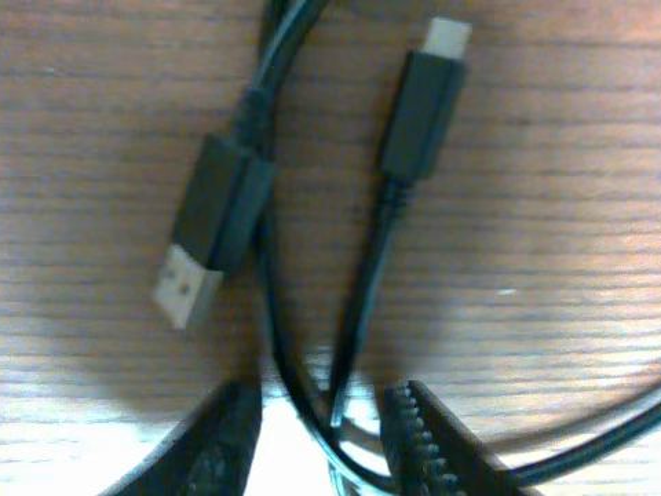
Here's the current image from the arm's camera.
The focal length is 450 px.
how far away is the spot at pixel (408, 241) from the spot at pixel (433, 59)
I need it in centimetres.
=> 3.5
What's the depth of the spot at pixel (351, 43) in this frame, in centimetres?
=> 8.2
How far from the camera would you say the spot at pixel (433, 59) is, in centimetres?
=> 7.8
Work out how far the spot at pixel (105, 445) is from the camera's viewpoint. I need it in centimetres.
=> 9.4
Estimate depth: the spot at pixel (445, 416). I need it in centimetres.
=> 7.6
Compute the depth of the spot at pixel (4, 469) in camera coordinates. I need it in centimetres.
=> 9.3
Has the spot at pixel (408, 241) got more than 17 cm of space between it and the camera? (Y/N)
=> N
